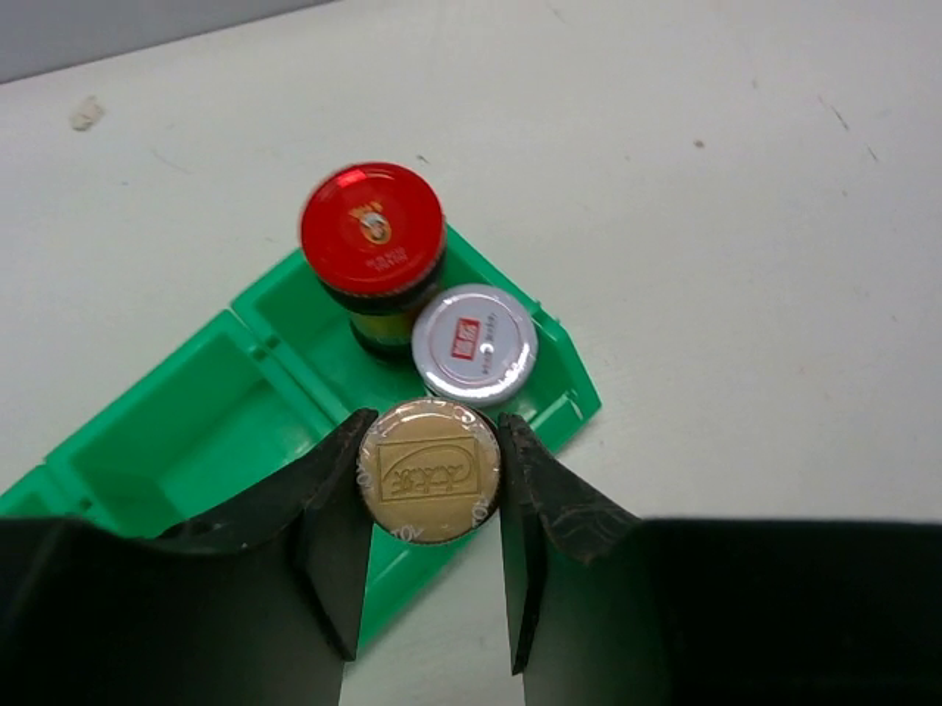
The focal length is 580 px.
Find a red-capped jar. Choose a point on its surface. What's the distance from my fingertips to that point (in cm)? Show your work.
Where the fingertips would meet: pixel (439, 423), depth ~ 14.9 cm
Red-capped jar: pixel (374, 219), depth ~ 26.0 cm
Forward = object depth - fingertip depth = 26.0 - 14.9 = 11.1 cm
Right of the fingertips ~ -3.3 cm
Down from the fingertips ~ -7.9 cm
Total distance = sqrt(forward**2 + right**2 + down**2) = sqrt(11.1**2 + (-3.3)**2 + (-7.9)**2) = 14.0 cm
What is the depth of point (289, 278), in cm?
31.9
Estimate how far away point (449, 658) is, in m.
0.33
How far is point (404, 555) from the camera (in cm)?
30.8
